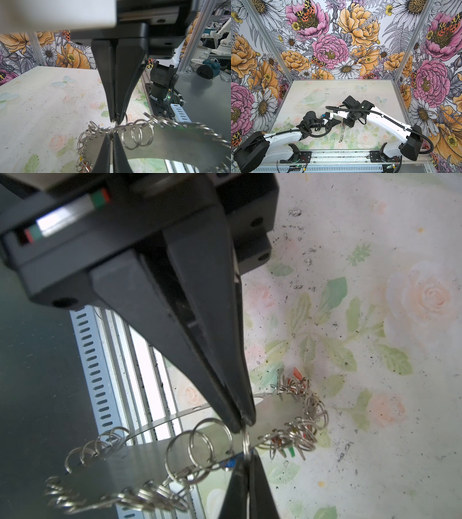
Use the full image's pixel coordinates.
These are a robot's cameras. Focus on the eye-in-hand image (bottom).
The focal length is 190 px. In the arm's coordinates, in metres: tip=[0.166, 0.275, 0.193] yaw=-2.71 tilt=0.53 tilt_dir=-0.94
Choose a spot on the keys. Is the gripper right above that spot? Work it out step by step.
Keys: at (294, 442)
Where the gripper would land: (260, 400)
Gap right in the picture ≈ 0.027 m
Gap up in the picture ≈ 0.002 m
Picture right, in the arm's axes = (cos(yaw), sin(yaw)) = (cos(-2.71), sin(-2.71)) = (-0.908, -0.418)
Picture up, in the arm's axes = (-sin(yaw), cos(yaw)) = (0.418, -0.908)
Move = gap right × picture right + gap up × picture up = 0.027 × (-0.908, -0.418) + 0.002 × (0.418, -0.908) = (-0.024, -0.013) m
Target = tip + move = (0.166, 0.275) + (-0.024, -0.013) = (0.142, 0.262) m
Length of the move = √((-0.024)² + (-0.013)²) = 0.027 m
Lined up (within 0.02 m)? 0.027 ≥ 0.02, so no
